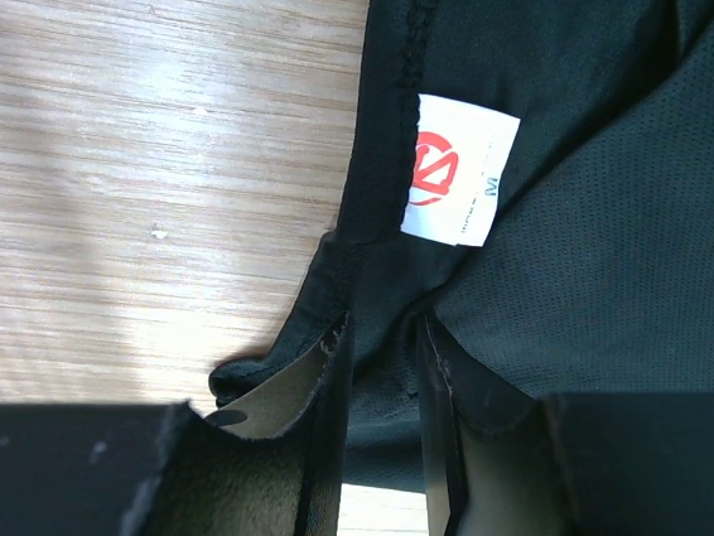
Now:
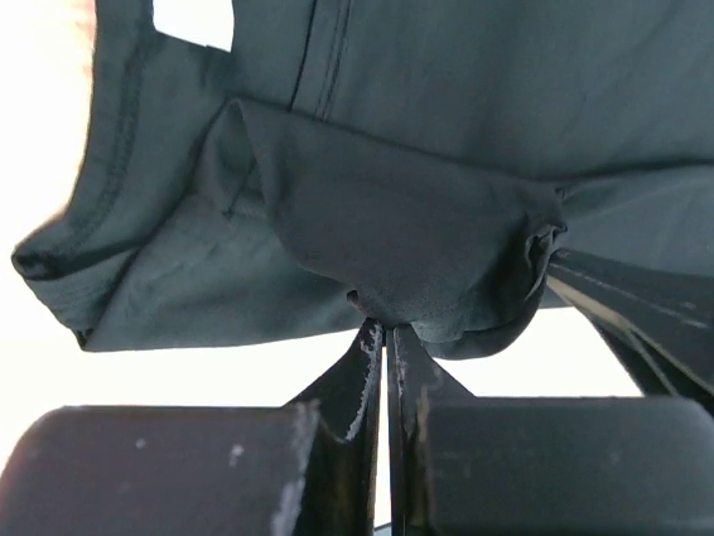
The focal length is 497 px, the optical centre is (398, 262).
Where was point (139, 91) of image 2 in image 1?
[363, 261]
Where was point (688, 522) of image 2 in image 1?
on the gripper
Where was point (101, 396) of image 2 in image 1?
hidden
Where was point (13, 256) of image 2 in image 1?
[210, 378]
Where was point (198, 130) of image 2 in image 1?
[417, 300]
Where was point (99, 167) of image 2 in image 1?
[305, 320]
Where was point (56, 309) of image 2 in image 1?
hidden
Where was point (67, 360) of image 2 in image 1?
hidden
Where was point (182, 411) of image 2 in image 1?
on the gripper
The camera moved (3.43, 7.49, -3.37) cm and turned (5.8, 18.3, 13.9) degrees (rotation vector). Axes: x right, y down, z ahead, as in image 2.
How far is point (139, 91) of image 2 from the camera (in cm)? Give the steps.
Match in image 1: (363, 261)
Lens distortion: small
Without the rotation = (363, 261) rotated by (-5.8, -18.3, -13.9) degrees = (202, 343)
Disparity in y = 343 - 91 = 252 px
Pixels from centre = 343 - 262 = 81 px
Depth = (focal length · move down - pixels from centre · move ahead) / disparity = (497 · 7.49 - 81 · (-3.37)) / 252 = (3722.53 - (-272.97)) / 252 = 3995.5 / 252 = 15.9 cm
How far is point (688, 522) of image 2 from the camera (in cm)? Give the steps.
Match in image 1: it moves with the camera, so can't triangulate
Depth ≈ 3.0 cm
